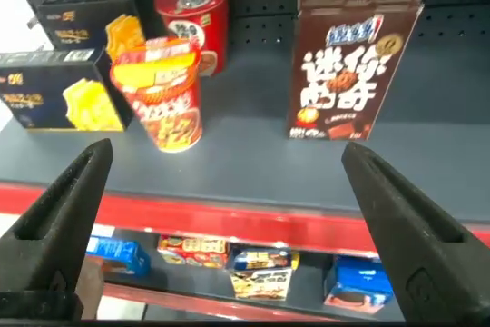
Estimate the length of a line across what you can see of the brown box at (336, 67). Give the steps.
Physical span ≈ 9.0 cm
Edge pixels: (293, 64), (395, 72)
Span in the image = √((395 - 293)² + (72 - 64)²) = 102 px
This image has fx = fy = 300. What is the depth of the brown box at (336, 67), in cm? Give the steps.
Distance = focal length × physical span / span in the image = 300 × 9.0 / 102 = 26.5 cm
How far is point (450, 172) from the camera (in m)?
0.30
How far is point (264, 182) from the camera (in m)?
0.32
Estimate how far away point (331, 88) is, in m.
0.29
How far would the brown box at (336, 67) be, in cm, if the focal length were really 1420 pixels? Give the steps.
Distance = focal length × physical span / span in the image = 1420 × 9.0 / 102 = 125.3 cm
